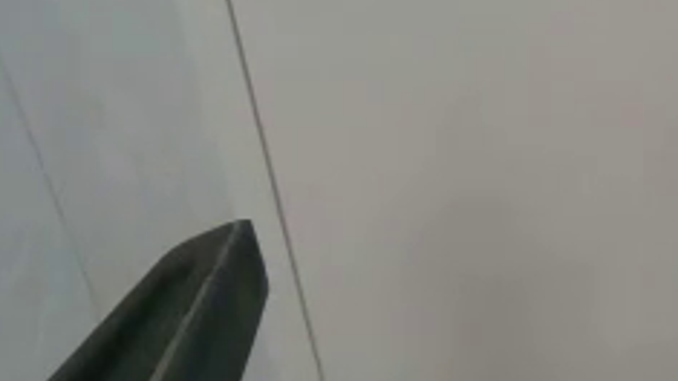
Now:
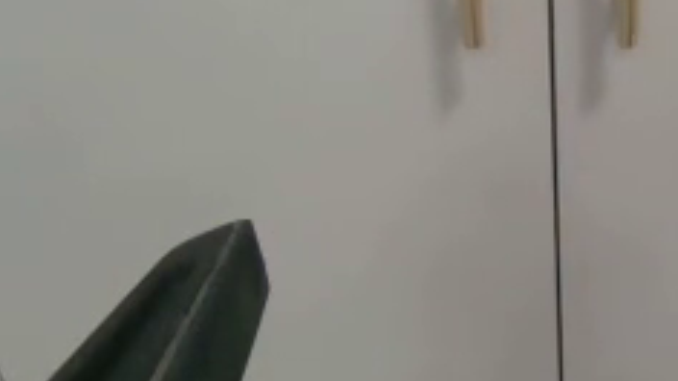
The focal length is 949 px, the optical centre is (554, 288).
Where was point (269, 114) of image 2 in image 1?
[579, 38]
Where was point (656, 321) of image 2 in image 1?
out of view
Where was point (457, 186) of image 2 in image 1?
out of view
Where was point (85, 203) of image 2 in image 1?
[406, 124]
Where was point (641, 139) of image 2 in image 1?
out of view
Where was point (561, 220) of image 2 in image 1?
out of view
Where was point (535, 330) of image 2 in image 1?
out of view
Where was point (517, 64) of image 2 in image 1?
out of view
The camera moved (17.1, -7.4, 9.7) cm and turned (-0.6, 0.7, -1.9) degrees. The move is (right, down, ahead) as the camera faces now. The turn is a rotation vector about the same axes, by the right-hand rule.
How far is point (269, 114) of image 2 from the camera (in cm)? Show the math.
Match in image 1: (579, 38)
Lens distortion: small
Corrected for the turn = (579, 38) rotated by (0.6, -0.7, 1.9) degrees = (576, 28)
Parallax in x = 576 − 269 = 307 px
Pixels from centre = 576 − 554 = 22 px
Depth = (focal length × move right − pixels from centre × move ahead) ÷ parallax = (949 × 17.1 − 22 × 9.7) ÷ 307 = (16227.9 − 213.4) ÷ 307 = 16014.5 ÷ 307 = 52.2 cm
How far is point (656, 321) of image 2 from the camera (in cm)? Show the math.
Match in image 1: out of view, so can't triangulate
Depth by eye ≈ 59.8 cm
